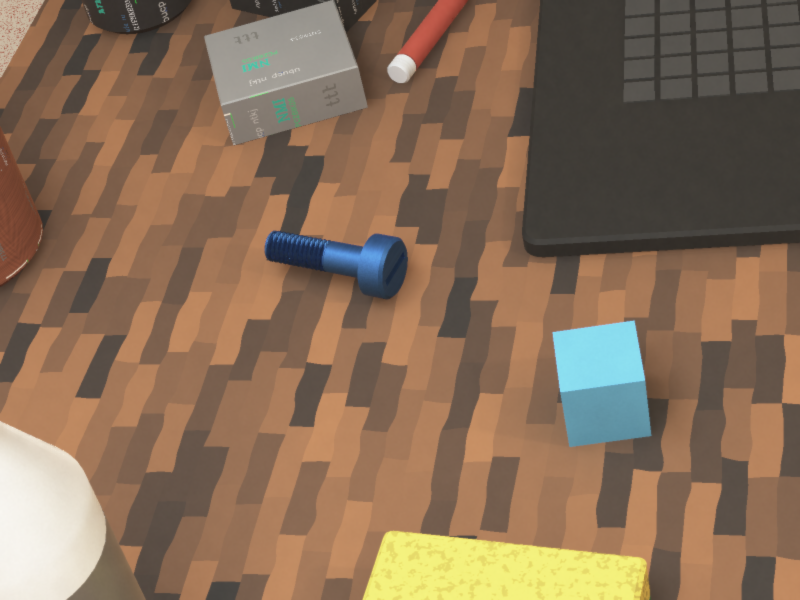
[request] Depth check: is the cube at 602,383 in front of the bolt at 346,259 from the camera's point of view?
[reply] Yes.
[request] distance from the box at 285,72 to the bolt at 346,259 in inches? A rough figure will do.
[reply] 6
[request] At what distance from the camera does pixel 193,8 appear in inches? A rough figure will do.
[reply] 40
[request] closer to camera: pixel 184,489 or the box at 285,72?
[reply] pixel 184,489
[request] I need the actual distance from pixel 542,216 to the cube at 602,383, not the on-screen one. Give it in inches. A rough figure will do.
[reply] 5
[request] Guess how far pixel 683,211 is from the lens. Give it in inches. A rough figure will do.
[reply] 32
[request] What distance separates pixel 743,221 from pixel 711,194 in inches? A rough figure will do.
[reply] 1
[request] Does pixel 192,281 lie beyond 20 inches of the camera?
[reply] Yes.
